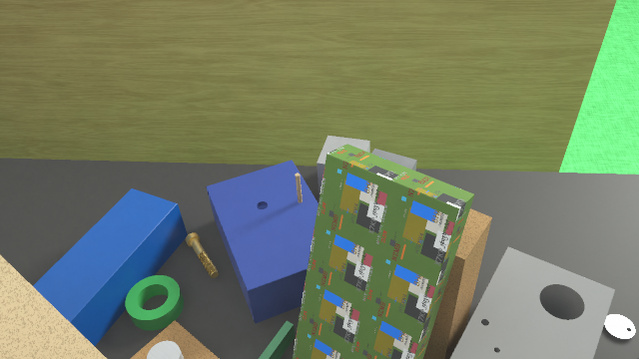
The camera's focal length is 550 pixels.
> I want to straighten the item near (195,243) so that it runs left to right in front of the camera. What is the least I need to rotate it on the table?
58 deg
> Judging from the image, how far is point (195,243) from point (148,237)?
0.060 m
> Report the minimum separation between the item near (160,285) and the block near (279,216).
0.061 m
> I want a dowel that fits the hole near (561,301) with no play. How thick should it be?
0.037 m
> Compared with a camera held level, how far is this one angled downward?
43 deg
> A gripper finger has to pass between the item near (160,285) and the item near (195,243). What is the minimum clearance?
0.034 m
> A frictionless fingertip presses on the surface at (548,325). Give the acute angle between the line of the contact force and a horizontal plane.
90 deg
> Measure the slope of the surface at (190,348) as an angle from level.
0 deg
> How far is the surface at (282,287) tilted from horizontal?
90 deg
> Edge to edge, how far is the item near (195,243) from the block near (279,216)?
0.017 m
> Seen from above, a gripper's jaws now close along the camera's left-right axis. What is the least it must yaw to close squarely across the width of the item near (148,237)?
28 deg
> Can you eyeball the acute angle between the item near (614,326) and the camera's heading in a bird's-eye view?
75 deg
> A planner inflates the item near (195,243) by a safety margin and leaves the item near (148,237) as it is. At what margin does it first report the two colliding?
0.007 m
